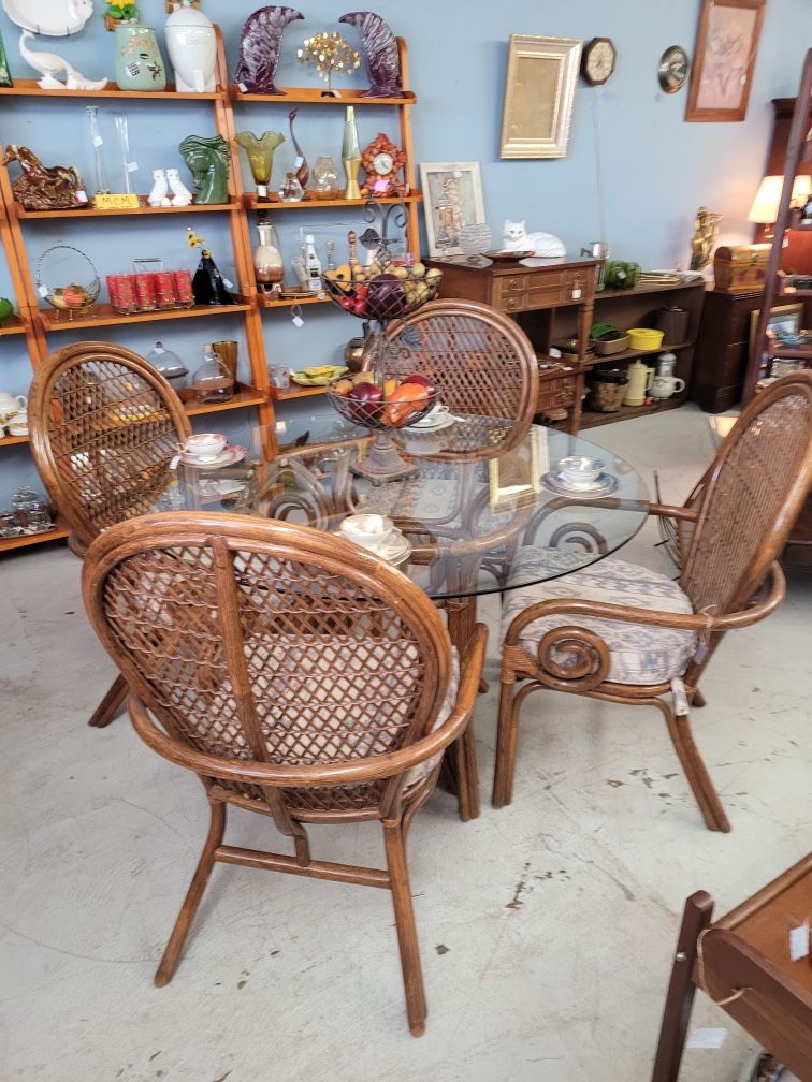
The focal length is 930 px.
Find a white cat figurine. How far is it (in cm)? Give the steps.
Position in the image: (531, 242)
Opposite edges: (503, 232), (565, 252)
Apparent size = √((565 - 503)² + (252 - 232)²) = 65 px
Actual size ≈ 25.7 cm
Depth = focal length · actual size / apparent size = 930 · 25.7 / 65 = 367.7 cm
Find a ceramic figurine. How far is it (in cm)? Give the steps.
Position in the image: (55, 69)
Opposite edges: (19, 47), (102, 89)
Apparent size = √((102 - 19)² + (89 - 47)²) = 93 px
Actual size ≈ 25.7 cm
Depth = focal length · actual size / apparent size = 930 · 25.7 / 93 = 257.0 cm
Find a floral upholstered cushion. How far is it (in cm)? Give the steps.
Position in the image: (610, 588)
Opposite edges: (512, 573), (694, 649)
Apparent size = √((694 - 512)² + (649 - 573)²) = 197 px
Actual size ≈ 39.1 cm
Depth = focal length · actual size / apparent size = 930 · 39.1 / 197 = 184.6 cm
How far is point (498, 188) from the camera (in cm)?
378.7
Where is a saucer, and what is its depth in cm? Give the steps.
Position in the image: (582, 487)
Opposite edges: (545, 484), (617, 486)
Apparent size = √((617 - 545)² + (486 - 484)²) = 72 px
Actual size ≈ 15.2 cm
Depth = focal length · actual size / apparent size = 930 · 15.2 / 72 = 196.3 cm
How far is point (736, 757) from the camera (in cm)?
207.3
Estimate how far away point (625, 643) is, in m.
1.803
